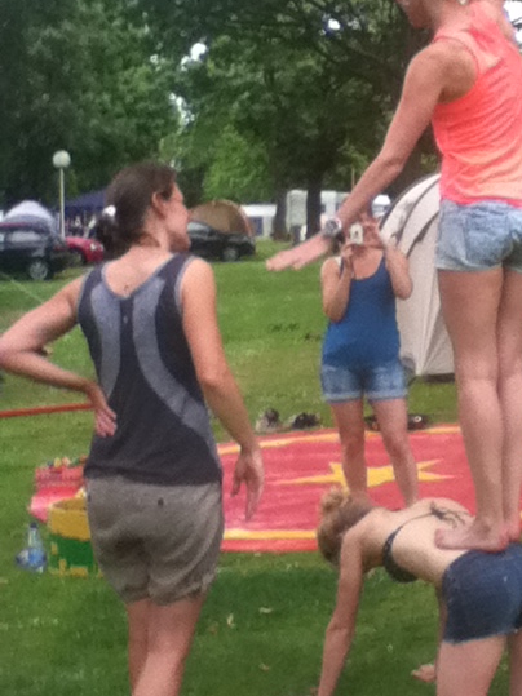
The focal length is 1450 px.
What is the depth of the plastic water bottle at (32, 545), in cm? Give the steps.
Endpoints: (37, 523), (19, 568)
Actual size ≈ 24.1 cm
Apparent size = sqrt((37 - 19)^2 + (568 - 523)^2) = 48 px
Depth = focal length * actual size / apparent size = 1450 * 24.1 / 48 = 728.0 cm
